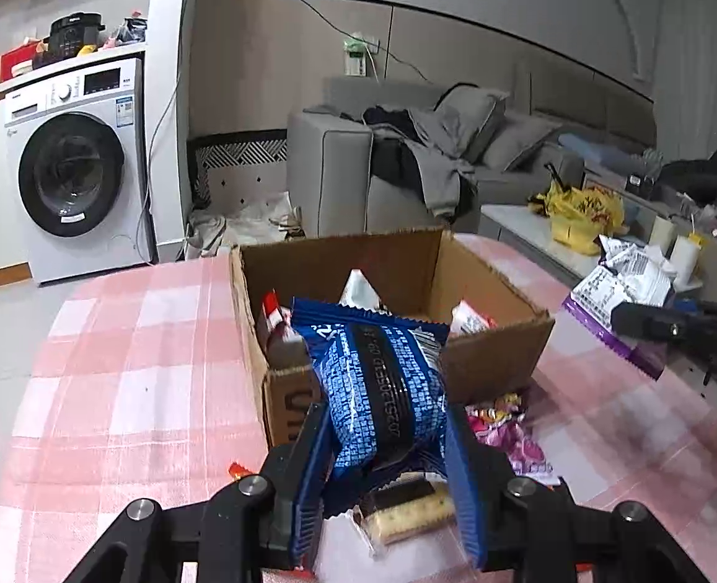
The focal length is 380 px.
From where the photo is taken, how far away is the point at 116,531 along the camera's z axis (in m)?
0.056

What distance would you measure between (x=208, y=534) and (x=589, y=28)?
4331mm

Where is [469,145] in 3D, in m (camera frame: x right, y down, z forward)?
(0.648, -0.885, 2.106)

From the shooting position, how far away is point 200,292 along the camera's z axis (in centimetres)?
54.8

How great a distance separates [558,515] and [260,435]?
0.319 meters

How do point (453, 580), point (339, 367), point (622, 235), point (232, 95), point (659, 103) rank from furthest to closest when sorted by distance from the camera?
1. point (659, 103)
2. point (232, 95)
3. point (622, 235)
4. point (453, 580)
5. point (339, 367)

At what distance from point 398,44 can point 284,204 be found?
4.668 ft

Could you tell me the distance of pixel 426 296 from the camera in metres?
0.481

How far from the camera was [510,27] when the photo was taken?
242.9 cm

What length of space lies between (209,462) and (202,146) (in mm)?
2414

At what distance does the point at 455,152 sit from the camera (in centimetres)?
205.3

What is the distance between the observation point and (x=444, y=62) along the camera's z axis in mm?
2474

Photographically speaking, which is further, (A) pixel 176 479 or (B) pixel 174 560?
(A) pixel 176 479

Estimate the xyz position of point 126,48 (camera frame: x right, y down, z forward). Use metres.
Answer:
(-1.067, -1.117, 1.225)

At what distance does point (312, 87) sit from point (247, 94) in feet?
1.438

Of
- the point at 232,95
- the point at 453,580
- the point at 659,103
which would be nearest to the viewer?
the point at 453,580

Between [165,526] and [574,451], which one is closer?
[165,526]

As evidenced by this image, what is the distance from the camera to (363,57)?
2323mm

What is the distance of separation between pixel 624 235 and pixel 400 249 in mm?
1481

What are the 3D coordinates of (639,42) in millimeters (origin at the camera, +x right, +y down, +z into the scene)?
(3121, -2980, 2761)

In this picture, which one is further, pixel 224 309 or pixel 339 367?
pixel 224 309

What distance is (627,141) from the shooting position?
330.1 centimetres

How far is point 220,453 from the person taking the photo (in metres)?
0.312
